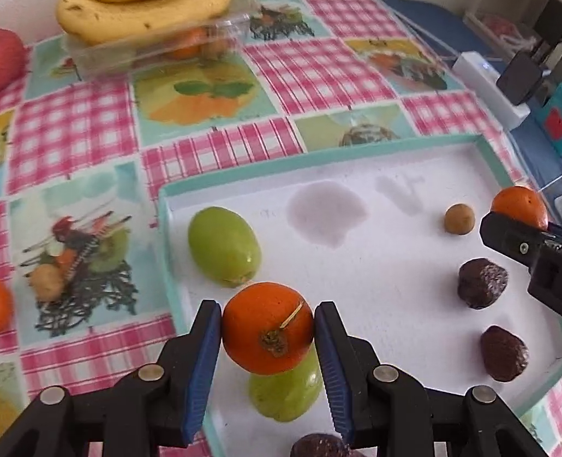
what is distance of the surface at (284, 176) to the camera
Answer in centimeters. The depth is 23.4 cm.
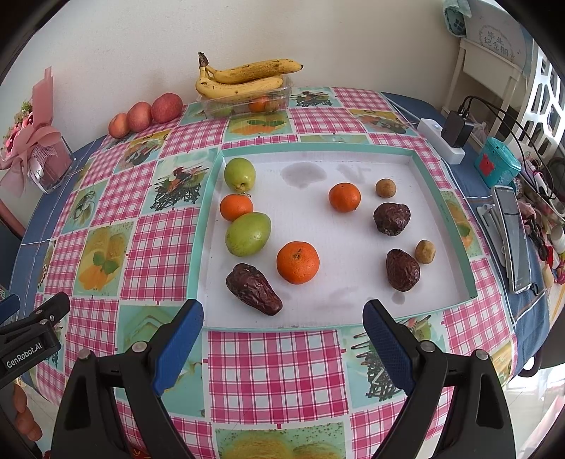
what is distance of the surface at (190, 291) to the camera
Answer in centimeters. The depth is 18.0 cm.
